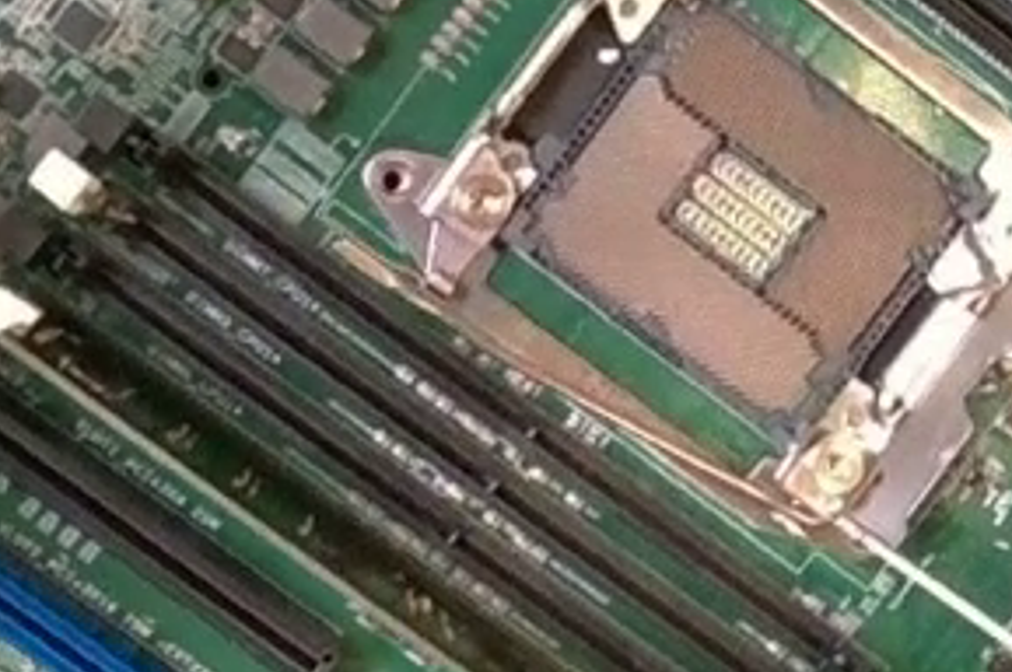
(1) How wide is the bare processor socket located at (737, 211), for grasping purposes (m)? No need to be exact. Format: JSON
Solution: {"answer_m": 0.06}
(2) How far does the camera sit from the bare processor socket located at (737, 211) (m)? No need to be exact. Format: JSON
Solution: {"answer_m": 0.22}
